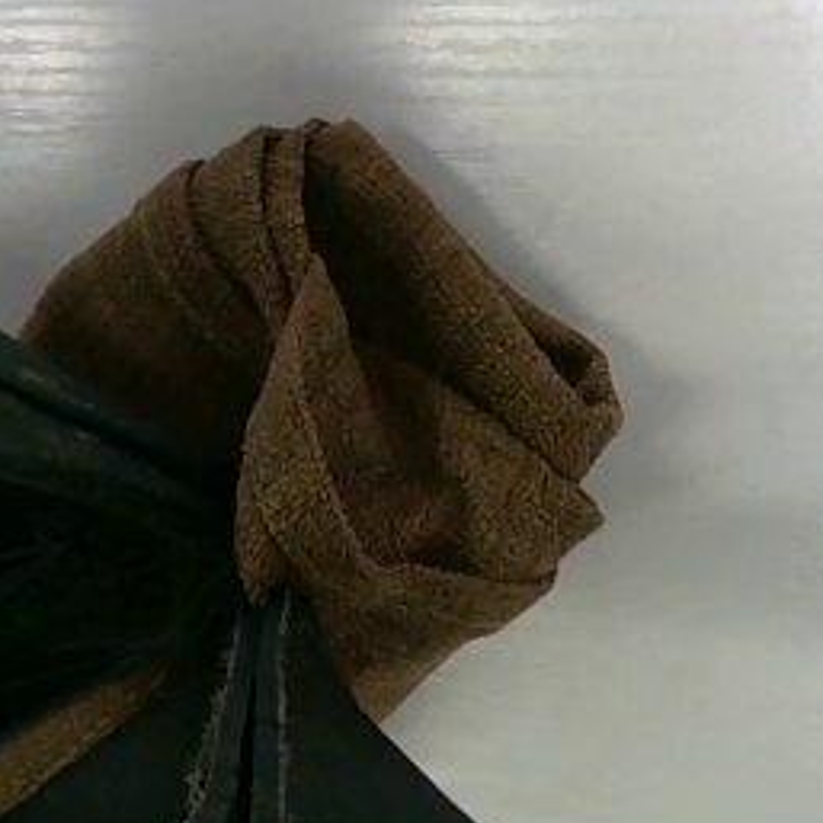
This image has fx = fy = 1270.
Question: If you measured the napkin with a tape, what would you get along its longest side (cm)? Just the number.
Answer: 7.3

